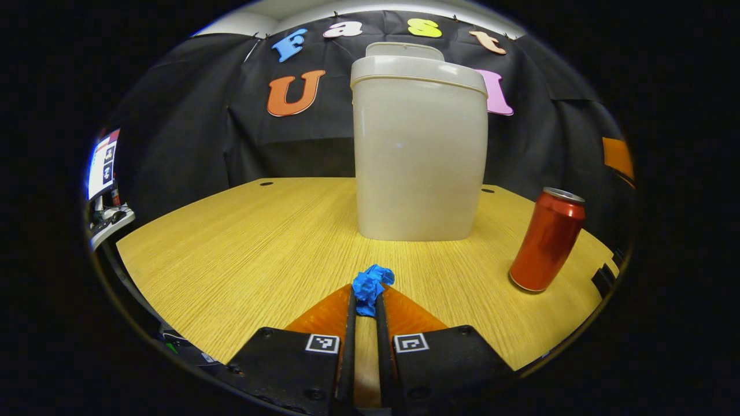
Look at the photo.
Q1. If you measured from the camera, would the spot at (403, 332) or the spot at (442, 148) be closer? Answer in a sentence.
A1. The spot at (403, 332) is closer.

Q2. What is the depth value of the spot at (358, 241)? Answer in a sentence.
A2. The spot at (358, 241) sits about 10.3 inches away.

Q3. The spot at (519, 242) is how far from the camera? Tell me briefly.
A3. About 9.3 inches from the camera.

Q4. Depth-wise, how much farther is the spot at (247, 148) than the spot at (421, 290)? Tell me briefly.
A4. Around 21.9 inches deeper.

Q5. Tell me the distance from the viewpoint to the spot at (499, 176). Tell me briefly.
A5. Somewhere near 26.1 inches.

Q6. dist the spot at (442, 148) to the spot at (519, 242)? Answer in a sentence.
A6. It comes to 9.0 inches.

